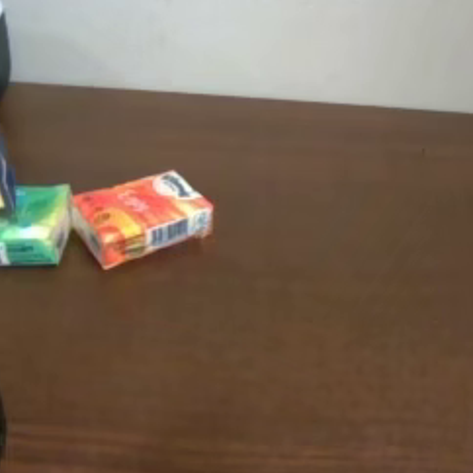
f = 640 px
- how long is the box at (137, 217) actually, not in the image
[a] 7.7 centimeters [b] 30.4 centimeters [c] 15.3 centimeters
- [a]
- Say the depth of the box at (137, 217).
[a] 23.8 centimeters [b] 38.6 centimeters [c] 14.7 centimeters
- [b]
